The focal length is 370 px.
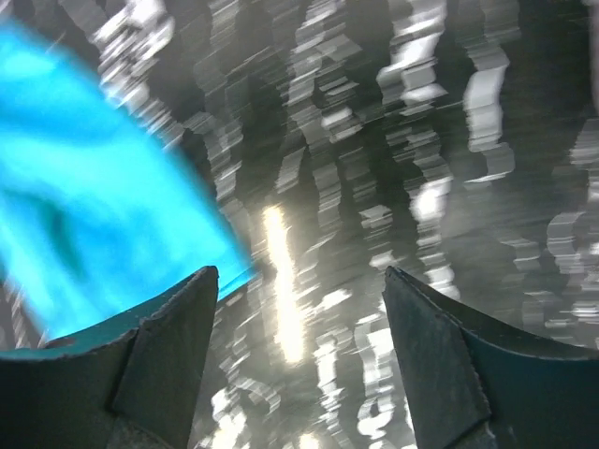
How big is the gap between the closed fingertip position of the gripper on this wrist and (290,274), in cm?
13.4

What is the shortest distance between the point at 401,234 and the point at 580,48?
0.15 m

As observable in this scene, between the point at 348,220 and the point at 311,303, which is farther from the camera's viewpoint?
the point at 311,303

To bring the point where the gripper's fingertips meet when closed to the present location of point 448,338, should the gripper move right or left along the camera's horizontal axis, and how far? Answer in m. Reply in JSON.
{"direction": "right", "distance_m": 0.036}

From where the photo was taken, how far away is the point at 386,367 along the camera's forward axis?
10.97 inches

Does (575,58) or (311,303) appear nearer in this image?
(575,58)

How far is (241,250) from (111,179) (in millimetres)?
118

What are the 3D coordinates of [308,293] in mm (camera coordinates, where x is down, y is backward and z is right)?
(50, -281, 4)

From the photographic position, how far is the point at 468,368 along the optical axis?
0.246 feet

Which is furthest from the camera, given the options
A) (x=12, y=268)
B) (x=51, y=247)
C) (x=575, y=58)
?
(x=12, y=268)

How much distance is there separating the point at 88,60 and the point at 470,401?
1.110ft

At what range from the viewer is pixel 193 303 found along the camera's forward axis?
119mm

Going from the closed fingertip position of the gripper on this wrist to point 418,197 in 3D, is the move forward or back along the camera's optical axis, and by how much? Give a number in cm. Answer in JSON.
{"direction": "forward", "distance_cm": 9.9}

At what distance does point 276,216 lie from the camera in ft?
0.90

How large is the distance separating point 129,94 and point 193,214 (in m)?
0.11

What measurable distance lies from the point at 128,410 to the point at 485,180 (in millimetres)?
233

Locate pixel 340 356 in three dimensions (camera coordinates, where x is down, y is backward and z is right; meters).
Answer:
(0.100, -0.286, 0.029)

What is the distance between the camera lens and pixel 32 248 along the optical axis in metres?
0.29

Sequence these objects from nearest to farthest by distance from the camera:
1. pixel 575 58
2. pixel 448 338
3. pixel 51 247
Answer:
1. pixel 448 338
2. pixel 575 58
3. pixel 51 247

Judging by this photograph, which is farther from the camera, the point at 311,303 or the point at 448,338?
the point at 311,303

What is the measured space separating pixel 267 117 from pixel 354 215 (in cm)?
9.4

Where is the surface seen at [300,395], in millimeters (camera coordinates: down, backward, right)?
(138, -302, -2)

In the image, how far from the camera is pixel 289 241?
277 millimetres

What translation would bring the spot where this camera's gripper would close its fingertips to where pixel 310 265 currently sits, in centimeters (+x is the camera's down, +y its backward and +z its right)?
(0.8, -12.7, 0.7)

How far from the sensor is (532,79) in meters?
0.22

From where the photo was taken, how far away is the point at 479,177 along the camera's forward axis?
23.6cm

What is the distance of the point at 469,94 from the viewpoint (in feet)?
0.75
